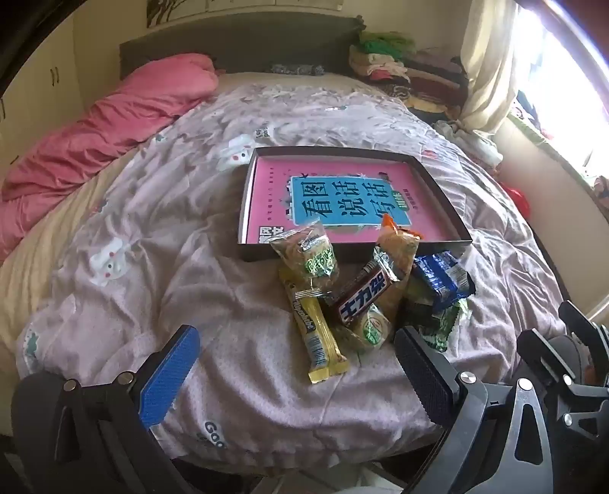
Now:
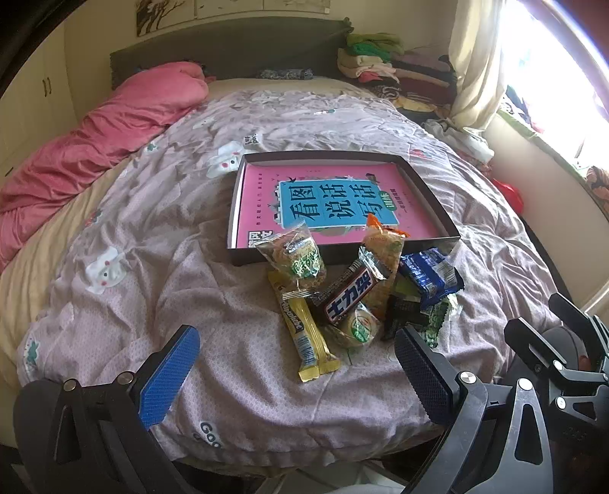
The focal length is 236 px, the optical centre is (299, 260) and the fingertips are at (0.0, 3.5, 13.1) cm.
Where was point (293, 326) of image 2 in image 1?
[304, 326]
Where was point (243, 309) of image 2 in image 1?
[253, 307]
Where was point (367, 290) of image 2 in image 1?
[380, 291]
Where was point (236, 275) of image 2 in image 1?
[247, 271]
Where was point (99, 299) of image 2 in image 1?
[103, 292]
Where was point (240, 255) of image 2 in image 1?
[250, 250]
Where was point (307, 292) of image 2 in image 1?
[320, 291]
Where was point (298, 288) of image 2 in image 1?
[311, 287]
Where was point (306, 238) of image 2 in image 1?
[321, 235]
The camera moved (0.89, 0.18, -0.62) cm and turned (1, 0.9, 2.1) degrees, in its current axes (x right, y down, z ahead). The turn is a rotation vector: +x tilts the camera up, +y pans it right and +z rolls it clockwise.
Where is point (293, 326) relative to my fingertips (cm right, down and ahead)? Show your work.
Match in image 1: (304, 326)
Lens distortion: small
With the camera's turn undone = (304, 326) rotated by (-1, -0.9, -2.1) degrees = (303, 330)
Parallax in x = 303 - 293 = 10 px
Pixels from centre = 303 - 299 = 4 px
Depth = (focal length * move right - pixels from centre * move ahead) / parallax = (236 * 0.89 - 4 * (-0.62)) / 10 = (210.04 - (-2.48)) / 10 = 212.52 / 10 = 21.3 cm
Right of the camera ≈ -0.6 cm
Down from the camera ≈ 6.2 cm
From the fingertips = (right, down, depth) - fingertips = (-0.6, 6.2, 21.3) - (0.0, 3.5, 13.1) = (-0.6, 2.7, 8.2) cm
Would closing now pinch that exact spot? no
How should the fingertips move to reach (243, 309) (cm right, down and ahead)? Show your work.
Match in image 1: (253, 307)
Lens distortion: small
With the camera's turn undone = (253, 307) rotated by (-1, -0.9, -2.1) degrees = (251, 313)
Parallax in x = 251 - 243 = 8 px, too small to triangulate
Estimated depth ≈ 21.3 cm
Right of the camera ≈ -5.2 cm
Down from the camera ≈ 4.6 cm
From the fingertips = (right, down, depth) - fingertips = (-5.2, 4.6, 21.3) - (0.0, 3.5, 13.1) = (-5.2, 1.1, 8.2) cm
Would closing now pinch that exact spot? no
